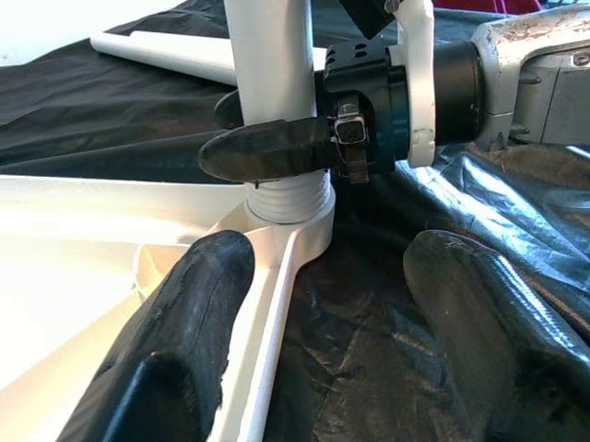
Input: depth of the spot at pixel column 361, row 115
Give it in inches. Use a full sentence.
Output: The spot at pixel column 361, row 115 appears at a camera distance of 6 inches.
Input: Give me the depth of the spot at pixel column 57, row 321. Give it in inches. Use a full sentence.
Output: In camera coordinates, the spot at pixel column 57, row 321 has a depth of 8 inches.
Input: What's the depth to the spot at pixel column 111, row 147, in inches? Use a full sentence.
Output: The spot at pixel column 111, row 147 sits 13 inches from the camera.
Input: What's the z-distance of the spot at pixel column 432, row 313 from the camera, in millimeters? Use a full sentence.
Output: The spot at pixel column 432, row 313 appears at a camera distance of 89 millimeters.
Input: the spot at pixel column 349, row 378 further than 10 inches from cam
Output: No.
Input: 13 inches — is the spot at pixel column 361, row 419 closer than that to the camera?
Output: Yes.
